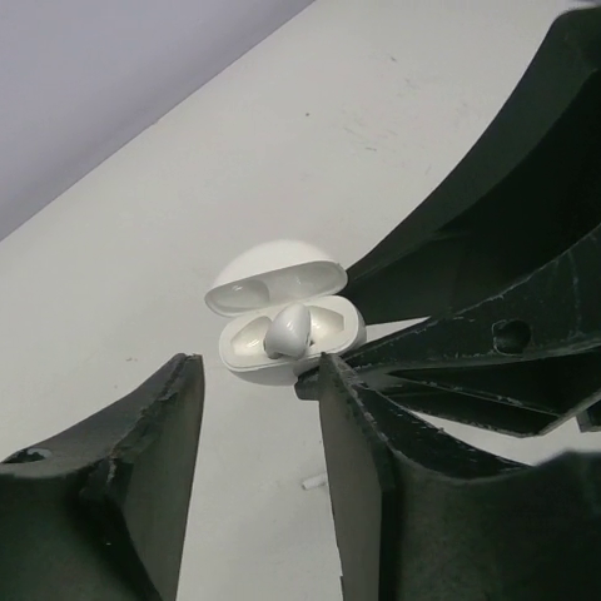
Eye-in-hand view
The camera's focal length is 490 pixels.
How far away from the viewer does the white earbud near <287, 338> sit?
149 mm
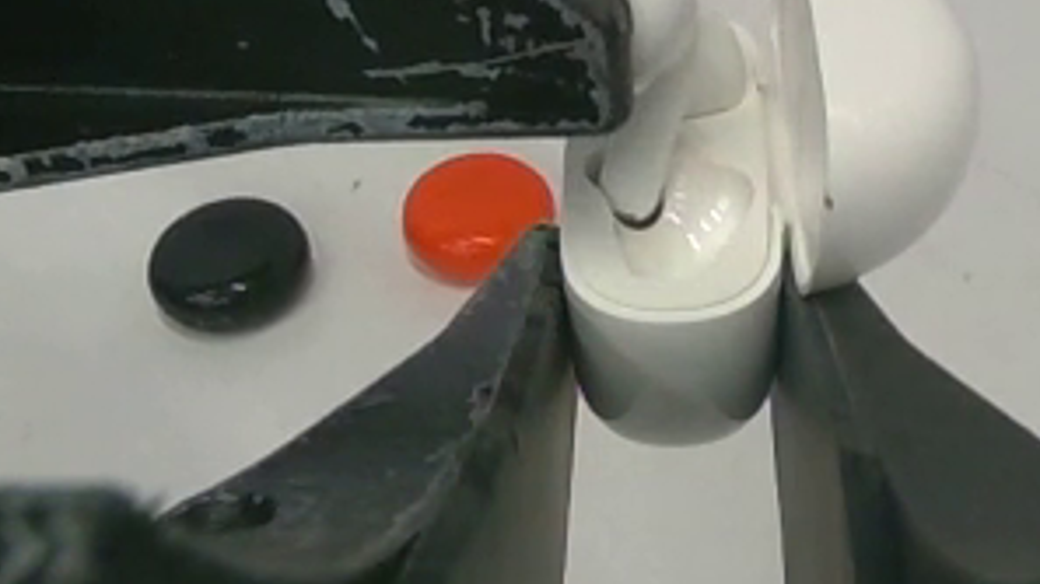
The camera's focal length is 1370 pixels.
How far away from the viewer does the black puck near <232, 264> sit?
414 mm
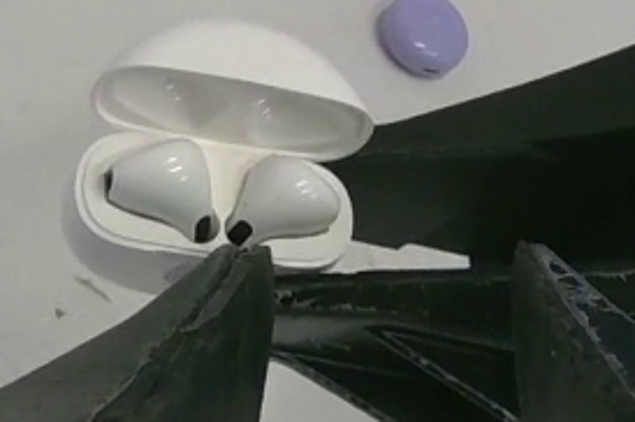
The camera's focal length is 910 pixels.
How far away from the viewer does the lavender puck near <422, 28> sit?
489 mm
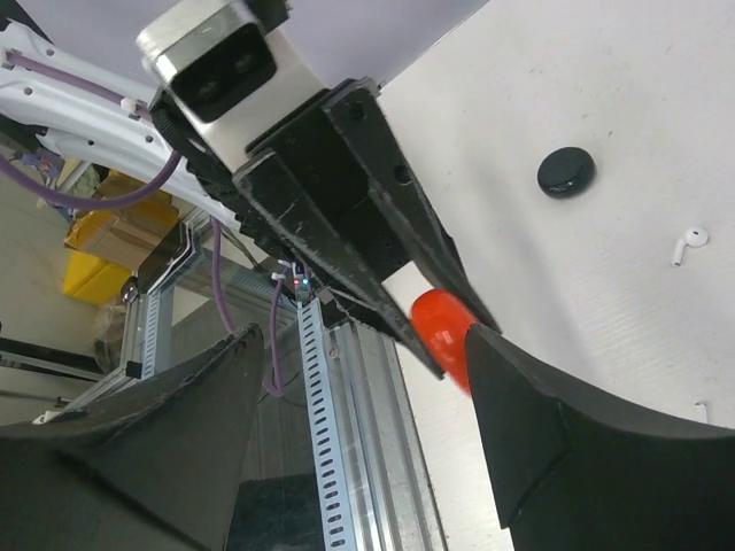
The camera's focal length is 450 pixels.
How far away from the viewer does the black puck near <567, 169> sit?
397 mm
